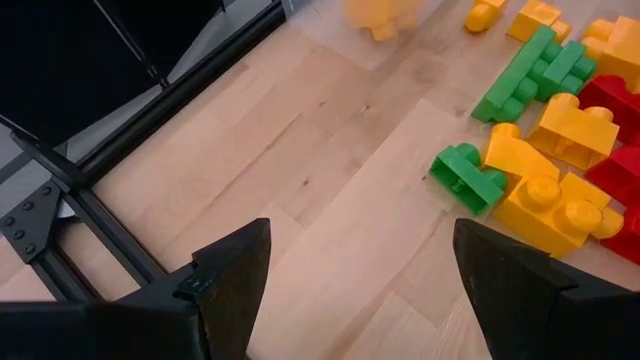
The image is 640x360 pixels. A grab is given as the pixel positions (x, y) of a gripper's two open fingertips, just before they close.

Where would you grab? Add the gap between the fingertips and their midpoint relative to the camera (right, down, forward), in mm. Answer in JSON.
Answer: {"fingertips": [[507, 185], [607, 231]], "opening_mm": 77, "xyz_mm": [189, 20, 261]}

